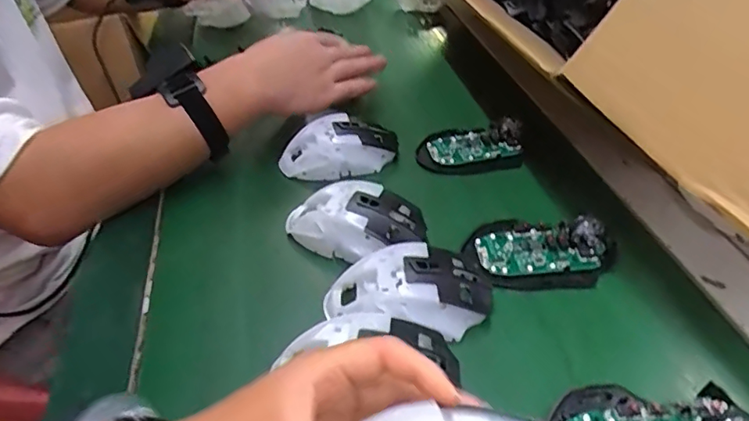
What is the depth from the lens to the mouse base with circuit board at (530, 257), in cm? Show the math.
Edge pixels: (461, 252), (616, 246)
Physical span across the view ≈ 11.8 cm
Apparent span = √((616 − 461)² + (252 − 246)²) = 155 px
Focal length ≈ 540 px
Depth = focal length × physical span ÷ apparent span = 540 × 11.8 ÷ 155 = 41.1 cm
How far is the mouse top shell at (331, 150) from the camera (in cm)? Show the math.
Edge pixels: (285, 146), (398, 146)
Physical span across the view ≈ 10.7 cm
Apparent span = 398 − 285 = 113 px
Depth = focal length × physical span ÷ apparent span = 540 × 10.7 ÷ 113 = 51.1 cm
